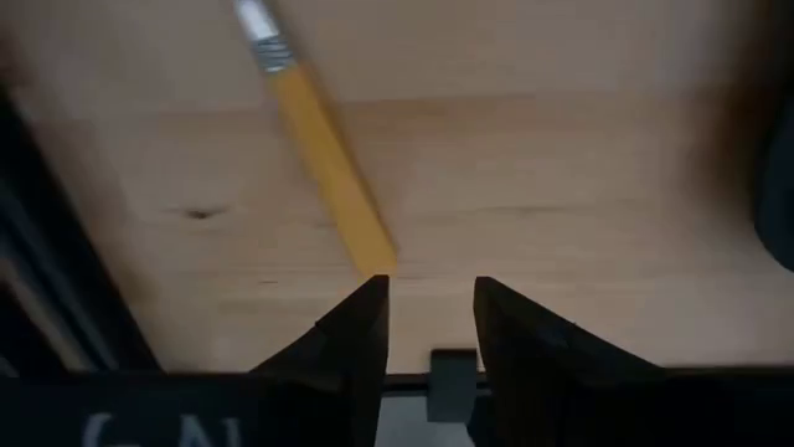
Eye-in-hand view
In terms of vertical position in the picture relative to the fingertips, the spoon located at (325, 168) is further up.
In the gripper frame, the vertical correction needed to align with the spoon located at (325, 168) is 0.023 m up.
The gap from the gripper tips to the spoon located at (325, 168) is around 0.076 m.
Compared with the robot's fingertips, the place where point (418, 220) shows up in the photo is higher.
